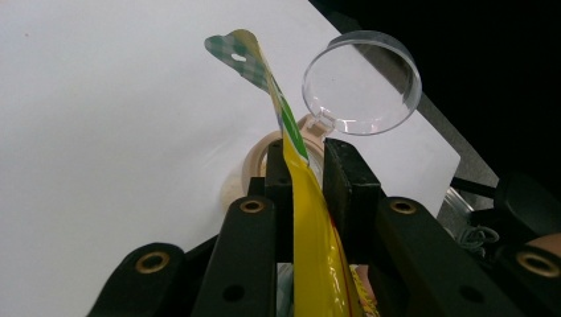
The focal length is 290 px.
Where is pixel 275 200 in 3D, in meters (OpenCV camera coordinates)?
(-0.001, 0.012, 0.085)

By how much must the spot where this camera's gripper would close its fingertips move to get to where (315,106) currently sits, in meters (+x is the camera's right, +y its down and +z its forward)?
(0.017, -0.042, 0.110)

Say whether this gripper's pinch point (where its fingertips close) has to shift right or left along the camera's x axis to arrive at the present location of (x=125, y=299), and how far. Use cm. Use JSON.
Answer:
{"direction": "left", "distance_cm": 3.8}

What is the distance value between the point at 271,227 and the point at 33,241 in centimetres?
24.2

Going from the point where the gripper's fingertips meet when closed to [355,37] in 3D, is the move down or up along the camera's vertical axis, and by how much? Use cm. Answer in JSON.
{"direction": "up", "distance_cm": 7.6}

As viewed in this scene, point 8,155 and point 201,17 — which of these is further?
point 201,17

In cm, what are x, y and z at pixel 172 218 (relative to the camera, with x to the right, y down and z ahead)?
(-9.8, 5.5, 26.1)

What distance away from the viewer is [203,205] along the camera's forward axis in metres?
0.275

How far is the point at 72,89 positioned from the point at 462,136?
1.551 meters

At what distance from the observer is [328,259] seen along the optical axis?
7.6 cm

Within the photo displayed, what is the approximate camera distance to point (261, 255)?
0.059 metres

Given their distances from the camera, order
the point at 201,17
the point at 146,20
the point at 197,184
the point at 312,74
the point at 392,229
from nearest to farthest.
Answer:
1. the point at 392,229
2. the point at 312,74
3. the point at 197,184
4. the point at 146,20
5. the point at 201,17

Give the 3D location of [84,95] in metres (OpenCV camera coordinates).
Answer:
(-0.181, -0.058, 0.263)

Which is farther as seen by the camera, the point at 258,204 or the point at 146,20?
the point at 146,20

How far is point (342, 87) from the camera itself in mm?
213

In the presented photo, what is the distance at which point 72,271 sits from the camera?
0.220 m

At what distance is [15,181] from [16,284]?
0.253 feet

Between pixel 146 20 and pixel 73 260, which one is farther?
pixel 146 20

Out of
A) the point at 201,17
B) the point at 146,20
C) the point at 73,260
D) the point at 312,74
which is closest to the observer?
the point at 312,74

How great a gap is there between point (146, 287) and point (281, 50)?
361 mm

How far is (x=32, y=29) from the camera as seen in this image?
0.263 meters

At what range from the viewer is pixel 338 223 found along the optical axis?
0.086 meters

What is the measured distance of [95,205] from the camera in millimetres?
240

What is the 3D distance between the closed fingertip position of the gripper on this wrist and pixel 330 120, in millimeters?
126

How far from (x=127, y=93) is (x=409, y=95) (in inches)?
9.95

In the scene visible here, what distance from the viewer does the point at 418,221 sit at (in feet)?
0.229

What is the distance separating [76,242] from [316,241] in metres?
0.233
